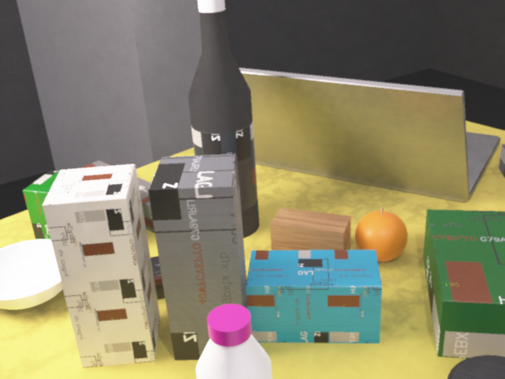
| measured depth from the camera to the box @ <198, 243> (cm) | 53.7 |
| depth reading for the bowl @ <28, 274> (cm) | 74.3 |
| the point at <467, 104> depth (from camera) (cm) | 358.2 |
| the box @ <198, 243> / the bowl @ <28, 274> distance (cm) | 31.0 |
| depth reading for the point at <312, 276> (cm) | 59.2 |
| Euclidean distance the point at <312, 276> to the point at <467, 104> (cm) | 327.3 |
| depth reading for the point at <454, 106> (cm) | 69.1 |
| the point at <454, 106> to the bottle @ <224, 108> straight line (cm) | 26.0 |
